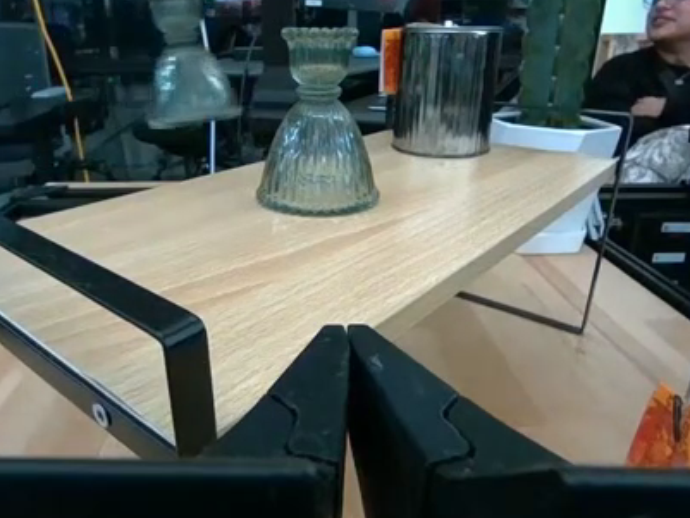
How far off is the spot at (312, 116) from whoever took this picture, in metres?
Approximately 0.281m.

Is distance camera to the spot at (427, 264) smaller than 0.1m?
No

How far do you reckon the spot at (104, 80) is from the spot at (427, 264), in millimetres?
Around 2457mm.

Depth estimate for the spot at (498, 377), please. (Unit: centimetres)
42.1cm from the camera.

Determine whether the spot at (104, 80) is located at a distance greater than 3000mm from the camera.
No

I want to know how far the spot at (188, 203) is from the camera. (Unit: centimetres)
Roughly 28.9cm from the viewpoint.

